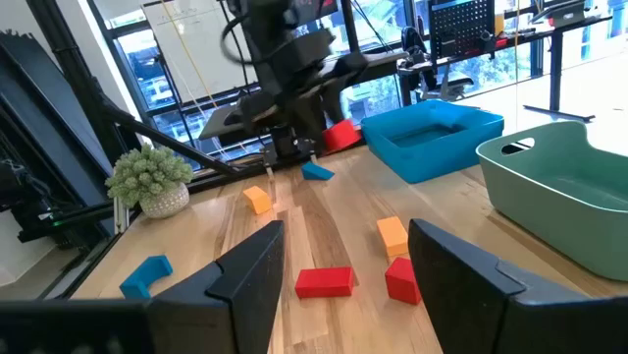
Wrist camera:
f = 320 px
Suppose the lens faces north horizontally: is the teal bin located at (559,172) more to the east or west of the image centre?
a) east
b) west
=> a)
If you had to nudge the red cube located at (402,285) out of the gripper's reach, which direction, left or right, in the camera frame would you nudge it?
a) left
b) right
=> b)
